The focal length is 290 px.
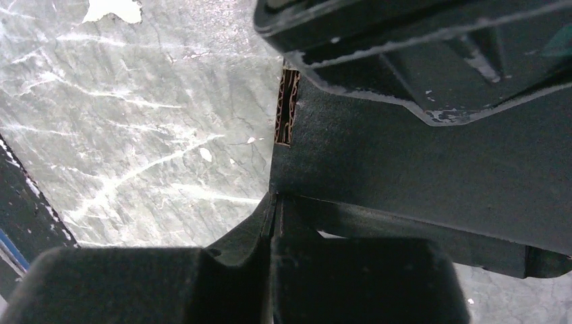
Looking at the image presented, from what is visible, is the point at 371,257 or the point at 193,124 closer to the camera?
the point at 371,257

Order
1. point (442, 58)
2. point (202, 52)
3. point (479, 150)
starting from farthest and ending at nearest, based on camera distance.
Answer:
1. point (202, 52)
2. point (479, 150)
3. point (442, 58)

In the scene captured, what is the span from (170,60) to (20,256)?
21.9cm

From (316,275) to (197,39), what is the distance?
0.448 ft

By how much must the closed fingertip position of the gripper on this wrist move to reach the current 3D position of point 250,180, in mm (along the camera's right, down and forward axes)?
(-17, -8, 15)

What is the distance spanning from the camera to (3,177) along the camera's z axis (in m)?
0.20

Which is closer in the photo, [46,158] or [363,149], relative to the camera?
[363,149]

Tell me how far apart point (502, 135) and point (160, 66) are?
15.8 cm

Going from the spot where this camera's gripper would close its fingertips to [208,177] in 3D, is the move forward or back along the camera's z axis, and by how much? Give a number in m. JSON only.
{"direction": "forward", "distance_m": 0.019}

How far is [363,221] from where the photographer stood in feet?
0.50

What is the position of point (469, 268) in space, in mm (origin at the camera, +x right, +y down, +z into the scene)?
(97, 59, 159)

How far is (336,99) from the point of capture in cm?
12.3

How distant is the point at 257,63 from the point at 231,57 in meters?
0.01

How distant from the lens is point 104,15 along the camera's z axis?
14.3 centimetres

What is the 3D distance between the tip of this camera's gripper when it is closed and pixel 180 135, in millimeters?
66

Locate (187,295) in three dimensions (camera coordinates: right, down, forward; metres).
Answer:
(-0.011, 0.014, 0.031)

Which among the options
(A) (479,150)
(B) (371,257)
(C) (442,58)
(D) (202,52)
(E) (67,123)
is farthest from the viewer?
(E) (67,123)

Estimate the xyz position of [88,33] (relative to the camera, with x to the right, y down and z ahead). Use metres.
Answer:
(-0.104, -0.065, 0.149)

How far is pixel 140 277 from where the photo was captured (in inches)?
1.24

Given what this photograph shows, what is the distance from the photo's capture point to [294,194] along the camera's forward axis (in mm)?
144

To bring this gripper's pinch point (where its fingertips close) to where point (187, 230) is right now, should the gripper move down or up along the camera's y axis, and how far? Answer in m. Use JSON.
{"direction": "down", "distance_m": 0.026}

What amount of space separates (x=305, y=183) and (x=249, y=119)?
0.04 meters

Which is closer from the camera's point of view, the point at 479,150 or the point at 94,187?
the point at 479,150

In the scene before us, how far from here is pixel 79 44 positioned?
0.500 ft

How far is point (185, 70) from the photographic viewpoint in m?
0.15

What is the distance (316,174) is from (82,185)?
16.0 cm

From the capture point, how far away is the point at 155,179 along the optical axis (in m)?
0.18
